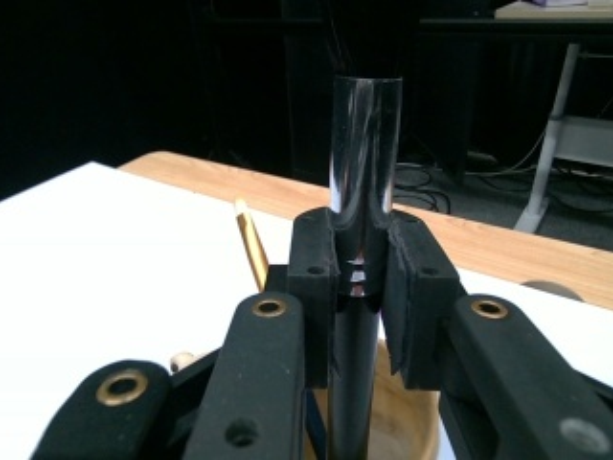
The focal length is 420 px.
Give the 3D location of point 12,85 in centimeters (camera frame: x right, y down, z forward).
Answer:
(-71.3, -35.2, 102.5)

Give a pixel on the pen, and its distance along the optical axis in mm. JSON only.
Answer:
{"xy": [364, 192], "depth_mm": 88}

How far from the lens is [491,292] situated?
280 millimetres

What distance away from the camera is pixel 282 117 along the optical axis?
142.4 cm

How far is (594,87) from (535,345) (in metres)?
1.561

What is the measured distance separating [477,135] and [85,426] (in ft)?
6.252

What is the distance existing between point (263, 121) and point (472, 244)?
4.030ft

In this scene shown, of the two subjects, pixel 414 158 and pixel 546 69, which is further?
pixel 414 158

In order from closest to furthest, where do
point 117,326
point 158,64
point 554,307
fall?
point 554,307 < point 117,326 < point 158,64

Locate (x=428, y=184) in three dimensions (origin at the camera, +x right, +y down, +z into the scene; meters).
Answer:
(0.539, -0.199, 1.823)

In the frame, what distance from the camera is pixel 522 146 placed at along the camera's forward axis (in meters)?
1.626

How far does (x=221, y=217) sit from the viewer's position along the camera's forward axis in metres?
0.405

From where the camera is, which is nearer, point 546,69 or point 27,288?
point 27,288

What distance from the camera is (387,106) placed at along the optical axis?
0.082m

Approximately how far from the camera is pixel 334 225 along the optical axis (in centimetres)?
9.4

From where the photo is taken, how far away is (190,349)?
0.879 feet

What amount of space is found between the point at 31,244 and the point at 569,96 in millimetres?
1516

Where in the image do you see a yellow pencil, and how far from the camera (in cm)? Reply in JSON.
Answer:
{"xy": [251, 250], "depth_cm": 16.3}

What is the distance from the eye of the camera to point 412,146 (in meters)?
1.964
